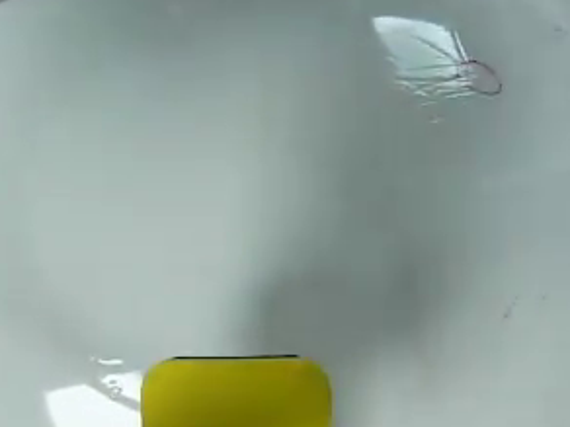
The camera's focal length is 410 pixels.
Prompt: Which one is deeper in the image, the point at 184,289 or the point at 410,53?
Options: the point at 410,53 | the point at 184,289
Response: the point at 410,53

Prompt: Tell me the distance from the viewpoint to the point at 198,387.
Options: 32 mm | 90 mm | 54 mm | 151 mm
Response: 90 mm

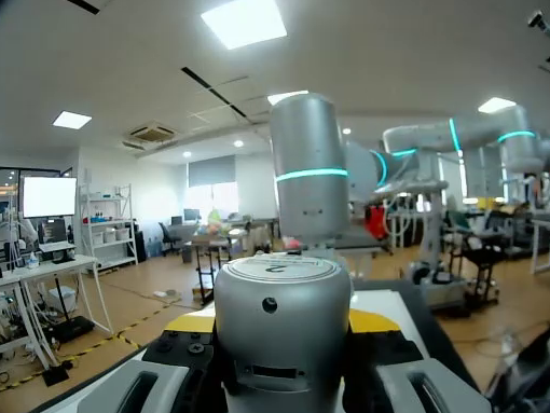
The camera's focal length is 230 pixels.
Prompt: Which one is deeper in the image, the point at 138,263 or the point at 155,286?
Options: the point at 155,286 | the point at 138,263
Response: the point at 138,263

Prompt: Tell me the distance from the viewpoint to the point at 403,316.
Options: 241 mm | 475 mm
Response: 475 mm

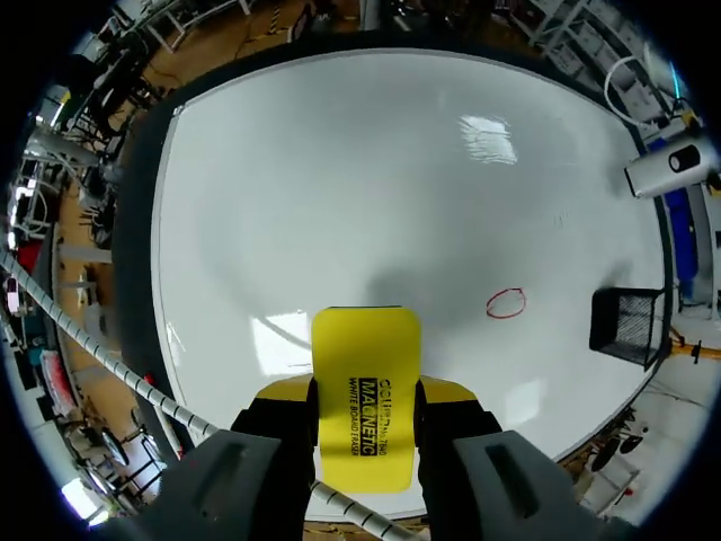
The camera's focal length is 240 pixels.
Prompt: Which one is deeper in the image, the point at 258,130 or the yellow eraser at 363,389?
Options: the yellow eraser at 363,389 | the point at 258,130
Response: the point at 258,130

Prompt: Tell me the distance from the viewpoint to the point at 394,188.
Options: 188 mm | 405 mm | 872 mm | 88 mm
Response: 188 mm

